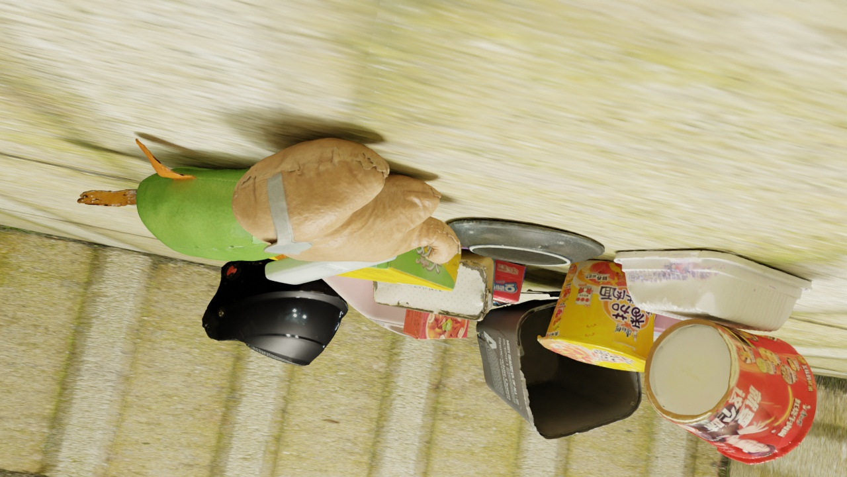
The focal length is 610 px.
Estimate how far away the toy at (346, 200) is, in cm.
50.5
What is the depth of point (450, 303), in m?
0.826
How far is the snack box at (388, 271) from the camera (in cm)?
74.5
